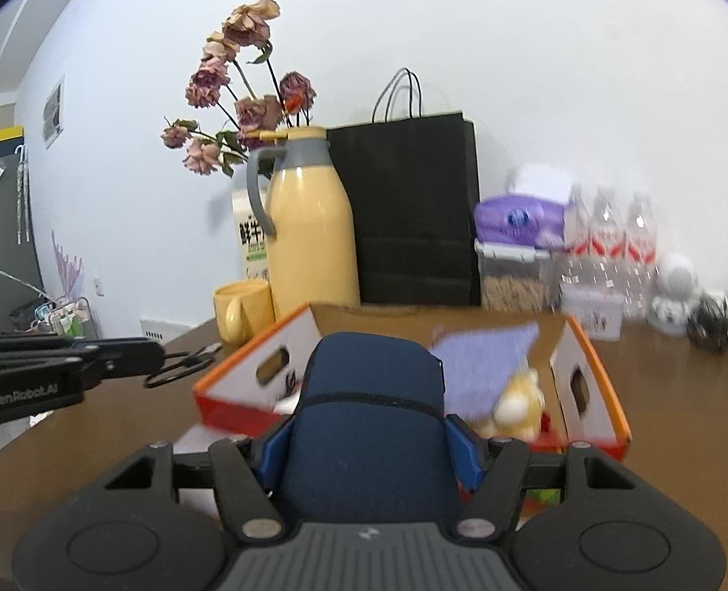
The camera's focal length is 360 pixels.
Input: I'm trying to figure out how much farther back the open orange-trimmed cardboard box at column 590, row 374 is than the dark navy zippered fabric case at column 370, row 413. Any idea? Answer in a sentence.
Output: It's 14.8 cm deeper.
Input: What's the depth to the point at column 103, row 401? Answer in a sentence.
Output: It's roughly 39.2 cm from the lens.
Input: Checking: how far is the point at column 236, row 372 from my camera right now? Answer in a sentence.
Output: The depth is 32.2 cm.
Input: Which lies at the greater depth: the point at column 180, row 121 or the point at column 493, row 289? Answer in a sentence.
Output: The point at column 180, row 121 is further away.
